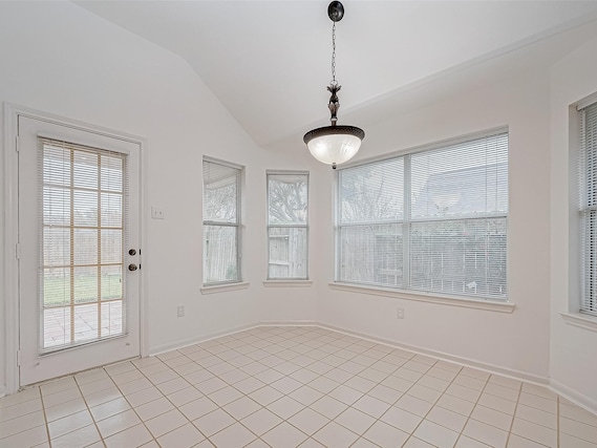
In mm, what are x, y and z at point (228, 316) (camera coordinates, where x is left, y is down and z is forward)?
(917, 1209, 3922)

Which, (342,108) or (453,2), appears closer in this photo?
(453,2)

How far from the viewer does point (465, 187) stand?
3062 millimetres

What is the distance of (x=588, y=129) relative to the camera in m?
2.35

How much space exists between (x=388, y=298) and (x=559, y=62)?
270 centimetres

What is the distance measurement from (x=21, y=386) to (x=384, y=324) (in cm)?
344

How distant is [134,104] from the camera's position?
3083 millimetres

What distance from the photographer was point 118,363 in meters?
2.95

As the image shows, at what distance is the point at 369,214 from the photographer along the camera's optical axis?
3850 millimetres

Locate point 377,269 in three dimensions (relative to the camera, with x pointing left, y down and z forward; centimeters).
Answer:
(-99, 57, 375)

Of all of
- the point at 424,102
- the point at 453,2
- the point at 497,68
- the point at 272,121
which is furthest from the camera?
the point at 272,121

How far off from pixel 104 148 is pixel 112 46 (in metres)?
1.00

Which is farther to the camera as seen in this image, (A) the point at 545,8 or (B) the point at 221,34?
(B) the point at 221,34

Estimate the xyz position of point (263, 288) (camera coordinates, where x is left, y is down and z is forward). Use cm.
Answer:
(49, 92, 430)

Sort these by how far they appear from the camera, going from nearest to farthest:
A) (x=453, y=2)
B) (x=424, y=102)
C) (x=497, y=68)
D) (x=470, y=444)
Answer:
1. (x=470, y=444)
2. (x=453, y=2)
3. (x=497, y=68)
4. (x=424, y=102)

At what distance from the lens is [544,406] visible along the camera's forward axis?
7.27ft

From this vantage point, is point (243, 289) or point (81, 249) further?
point (243, 289)

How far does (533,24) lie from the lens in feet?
6.75

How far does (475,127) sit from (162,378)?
3783 millimetres

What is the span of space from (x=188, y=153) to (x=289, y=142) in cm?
139

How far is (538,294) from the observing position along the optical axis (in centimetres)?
258

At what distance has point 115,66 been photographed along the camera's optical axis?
2948mm

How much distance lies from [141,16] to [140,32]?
9.5 inches
